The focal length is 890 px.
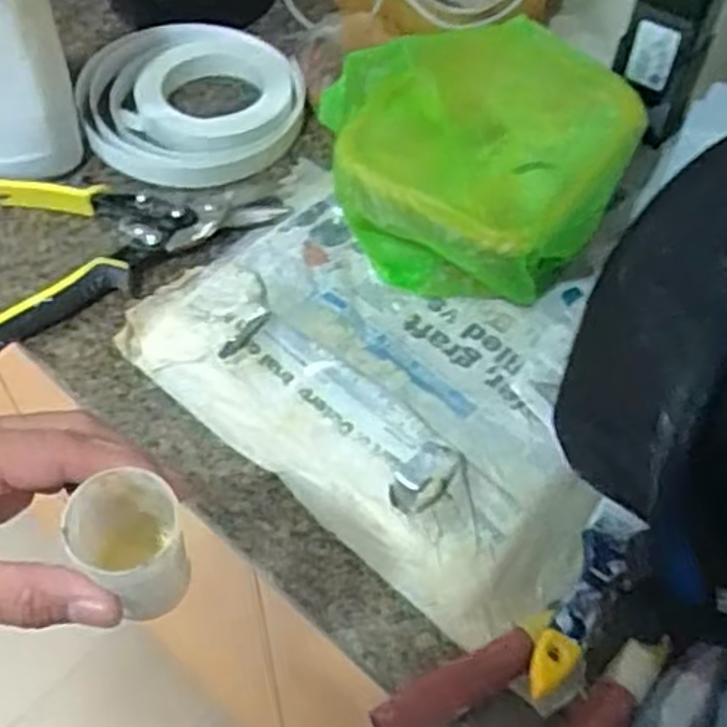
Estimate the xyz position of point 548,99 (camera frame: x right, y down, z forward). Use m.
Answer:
(0.131, -0.186, 0.620)

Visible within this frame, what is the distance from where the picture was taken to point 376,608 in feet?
1.684

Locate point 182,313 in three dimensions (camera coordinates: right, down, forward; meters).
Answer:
(-0.122, -0.034, 0.601)

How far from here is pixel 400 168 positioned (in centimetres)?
59.4

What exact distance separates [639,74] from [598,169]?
126 mm

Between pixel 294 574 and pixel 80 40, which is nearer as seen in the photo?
pixel 294 574

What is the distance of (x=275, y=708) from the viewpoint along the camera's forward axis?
1.257 meters

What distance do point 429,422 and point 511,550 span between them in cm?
9.2

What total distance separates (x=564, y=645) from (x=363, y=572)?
12.7 centimetres

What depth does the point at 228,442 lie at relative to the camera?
56.9 centimetres

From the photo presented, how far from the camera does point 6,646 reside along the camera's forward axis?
4.119ft

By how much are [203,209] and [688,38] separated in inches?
14.70

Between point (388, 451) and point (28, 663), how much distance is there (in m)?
0.952

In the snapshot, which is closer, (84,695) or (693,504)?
(693,504)

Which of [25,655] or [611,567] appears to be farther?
[25,655]

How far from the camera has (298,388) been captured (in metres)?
0.560

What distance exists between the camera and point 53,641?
1.268 m

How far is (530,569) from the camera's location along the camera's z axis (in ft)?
1.679

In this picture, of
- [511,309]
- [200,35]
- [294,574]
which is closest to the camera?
[294,574]

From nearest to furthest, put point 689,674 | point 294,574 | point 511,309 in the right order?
point 689,674
point 294,574
point 511,309

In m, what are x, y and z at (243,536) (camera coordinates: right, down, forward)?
(-0.073, 0.105, 0.540)

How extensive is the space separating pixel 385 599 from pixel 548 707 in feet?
0.352

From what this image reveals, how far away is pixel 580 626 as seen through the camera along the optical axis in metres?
0.466
